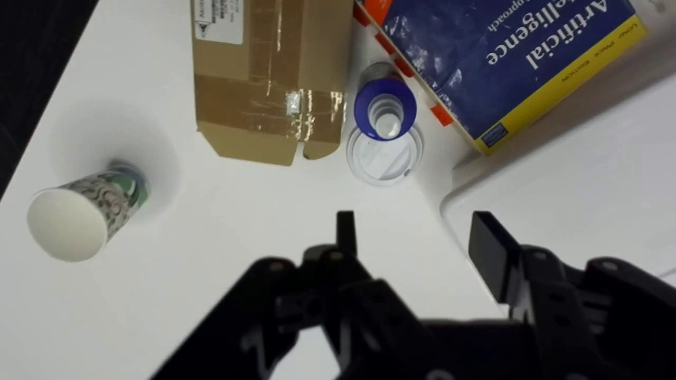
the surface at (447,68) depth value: 387 mm
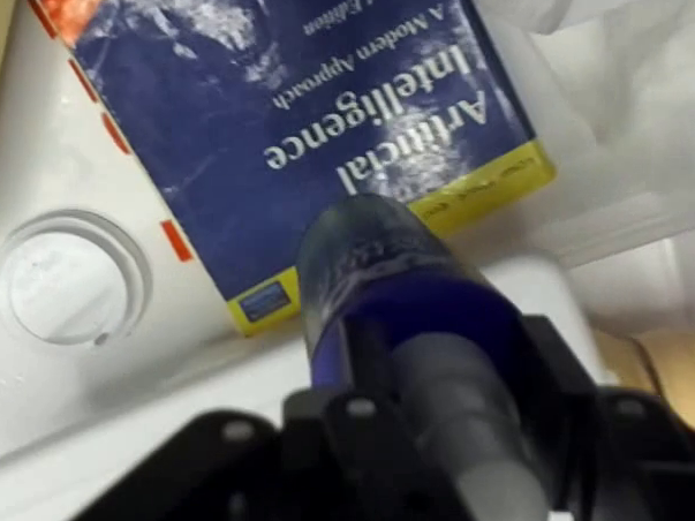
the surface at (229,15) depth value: 410 mm
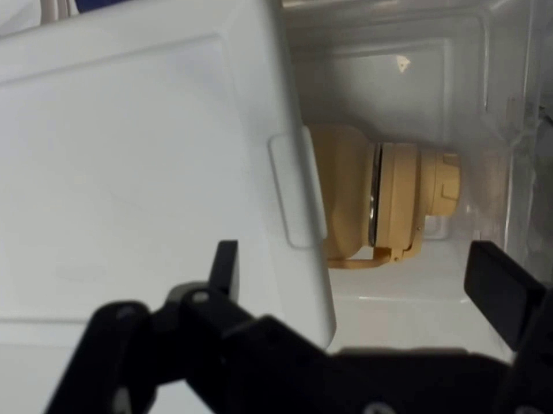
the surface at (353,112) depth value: 300 mm
